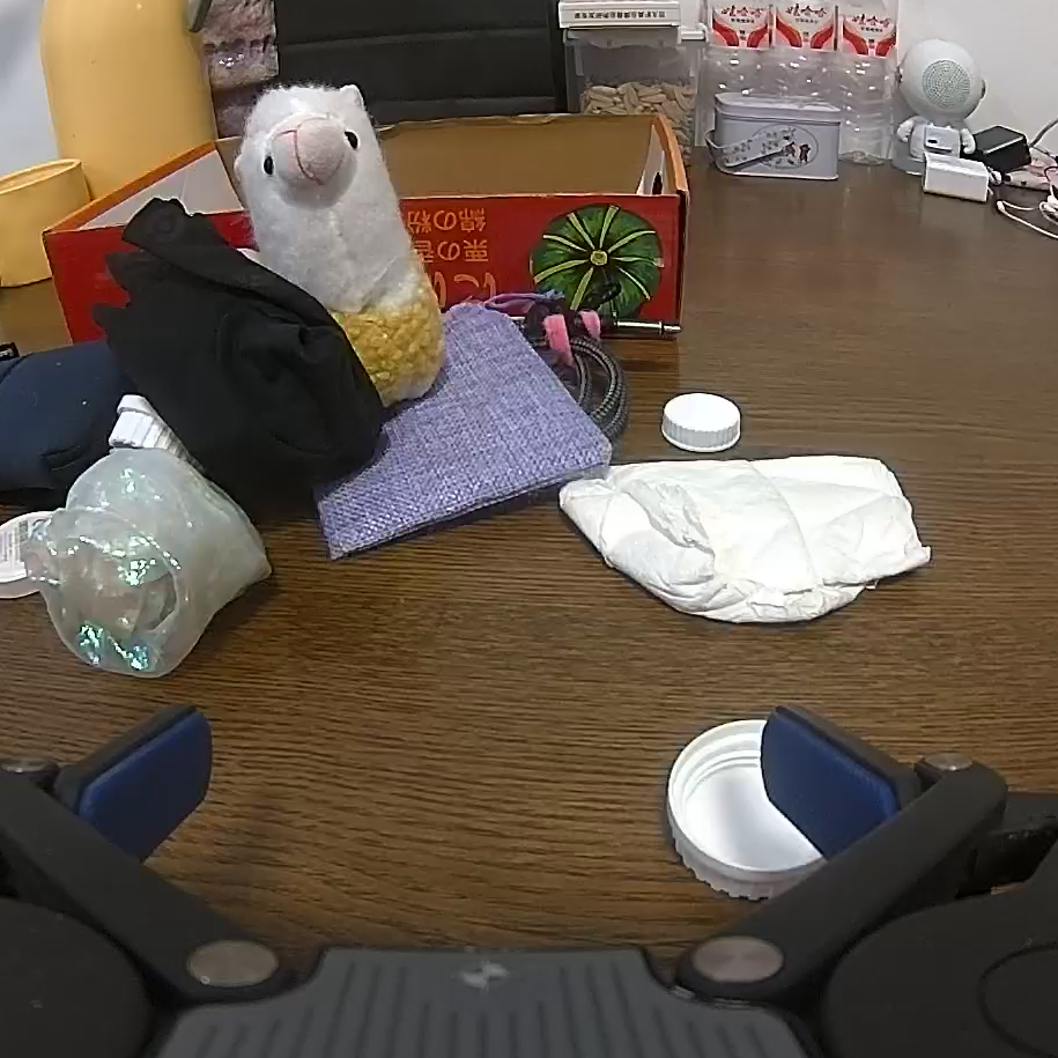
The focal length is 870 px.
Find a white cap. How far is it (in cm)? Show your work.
Position in the image: (700, 423)
Opposite edges: (661, 422), (740, 422)
Size in pixels = 740 - 661 = 79 px
Physical size: about 3.0 cm
Distance from the camera = focal length * physical size / size in pixels = 870 * 3.0 / 79 = 33.0 cm
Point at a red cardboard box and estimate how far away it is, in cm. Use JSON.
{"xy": [578, 205], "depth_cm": 35.8}
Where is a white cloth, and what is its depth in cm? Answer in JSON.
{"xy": [777, 538], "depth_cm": 24.4}
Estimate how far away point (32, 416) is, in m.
0.289
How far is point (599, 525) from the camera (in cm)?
26.2
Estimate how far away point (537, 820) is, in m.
0.188
